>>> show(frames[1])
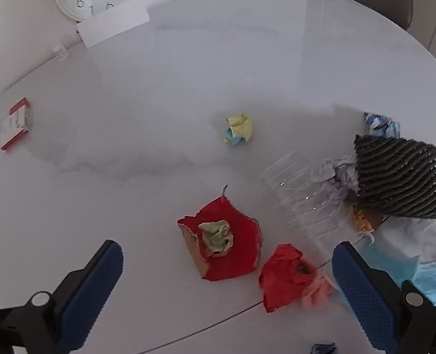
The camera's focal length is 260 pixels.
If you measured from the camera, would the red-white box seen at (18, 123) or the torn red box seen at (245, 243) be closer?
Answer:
Looks like the torn red box.
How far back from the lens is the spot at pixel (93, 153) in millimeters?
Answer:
That's 386 millimeters.
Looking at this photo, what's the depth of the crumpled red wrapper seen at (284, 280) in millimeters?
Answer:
The camera is 227 millimeters from the crumpled red wrapper seen at (284, 280).
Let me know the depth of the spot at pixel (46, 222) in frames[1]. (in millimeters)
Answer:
Somewhere near 333 millimeters.
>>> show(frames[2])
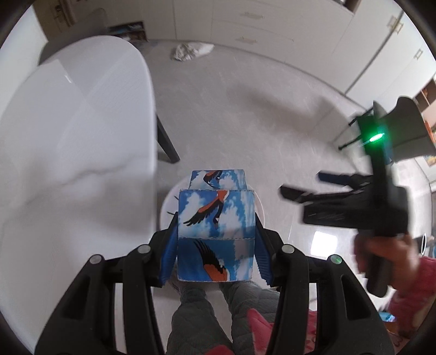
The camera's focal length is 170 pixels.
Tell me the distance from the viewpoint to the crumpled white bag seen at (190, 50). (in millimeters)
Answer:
The crumpled white bag seen at (190, 50) sits about 1207 millimeters away.
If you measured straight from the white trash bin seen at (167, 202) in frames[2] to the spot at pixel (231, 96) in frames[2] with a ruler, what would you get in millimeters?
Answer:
It's about 1001 millimeters.
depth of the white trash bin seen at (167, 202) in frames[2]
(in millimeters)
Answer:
I'd estimate 413 millimeters.
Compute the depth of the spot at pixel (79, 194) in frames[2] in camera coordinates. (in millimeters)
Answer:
The depth is 164 millimeters.
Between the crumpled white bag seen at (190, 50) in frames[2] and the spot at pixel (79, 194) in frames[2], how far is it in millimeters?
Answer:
About 1590 millimeters apart.
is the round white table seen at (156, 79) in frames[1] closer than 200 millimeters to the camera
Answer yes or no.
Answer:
No.
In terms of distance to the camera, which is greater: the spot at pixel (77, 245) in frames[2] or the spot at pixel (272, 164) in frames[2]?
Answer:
The spot at pixel (272, 164) in frames[2] is the more distant one.
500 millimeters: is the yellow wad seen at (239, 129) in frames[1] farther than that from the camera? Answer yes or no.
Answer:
No.
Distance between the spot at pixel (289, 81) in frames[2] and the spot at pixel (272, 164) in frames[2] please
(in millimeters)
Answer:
They're about 906 millimeters apart.
